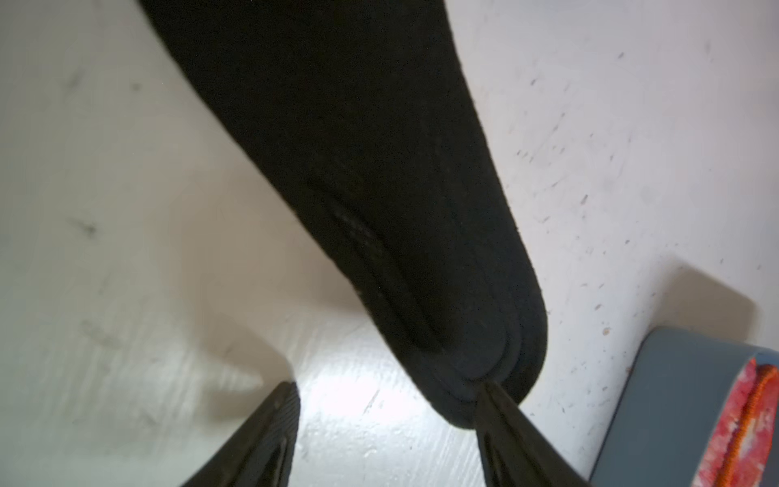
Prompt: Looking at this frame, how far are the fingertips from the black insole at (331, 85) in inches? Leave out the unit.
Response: 3.9

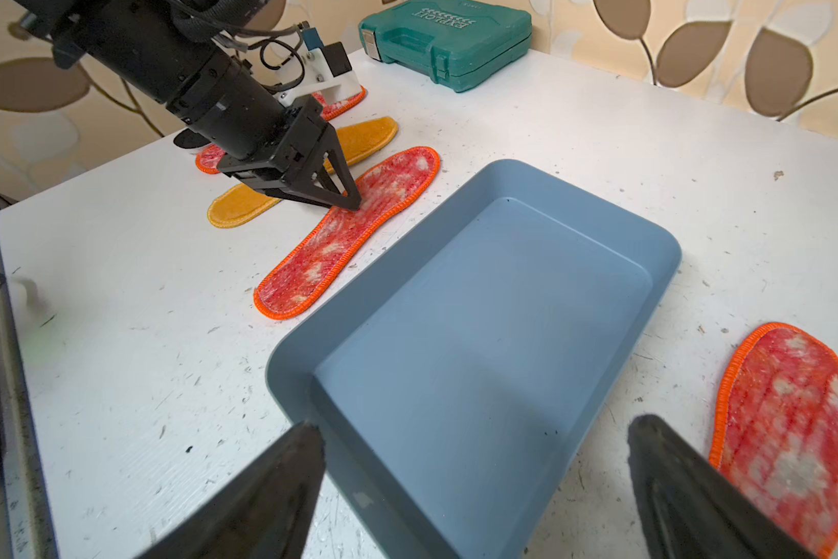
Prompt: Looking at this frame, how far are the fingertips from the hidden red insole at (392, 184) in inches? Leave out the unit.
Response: 13.1

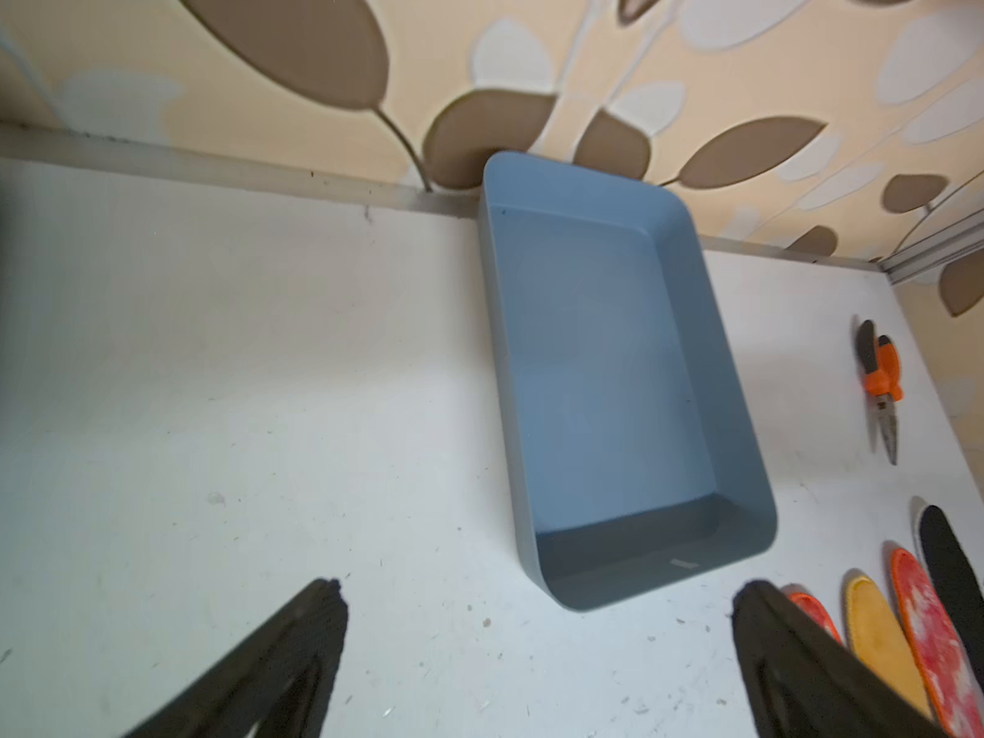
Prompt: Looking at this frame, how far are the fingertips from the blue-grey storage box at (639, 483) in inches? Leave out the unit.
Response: 8.3

